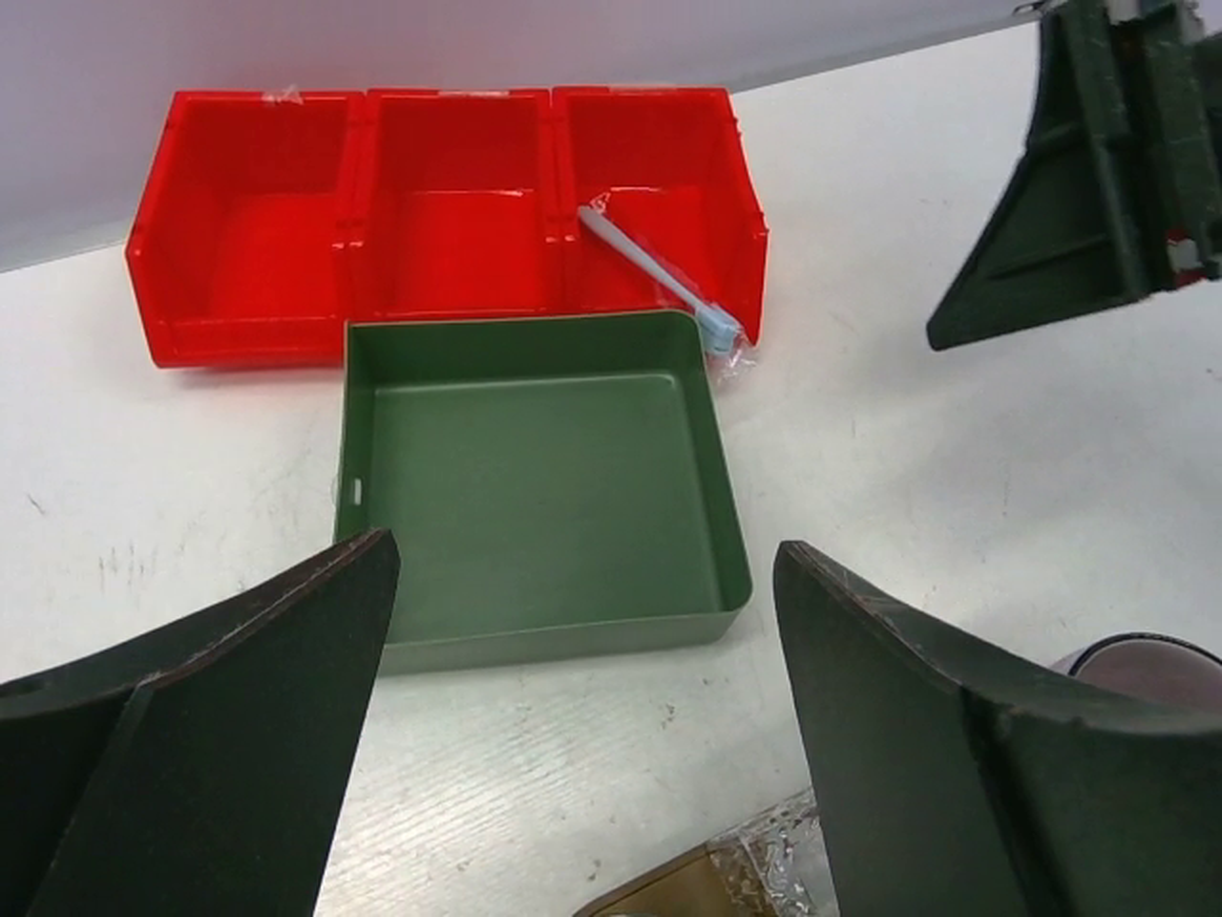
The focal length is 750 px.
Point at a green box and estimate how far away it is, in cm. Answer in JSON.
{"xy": [541, 463], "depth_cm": 44.6}
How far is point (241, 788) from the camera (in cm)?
9.0
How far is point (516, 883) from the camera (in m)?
0.34
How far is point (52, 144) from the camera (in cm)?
49.0
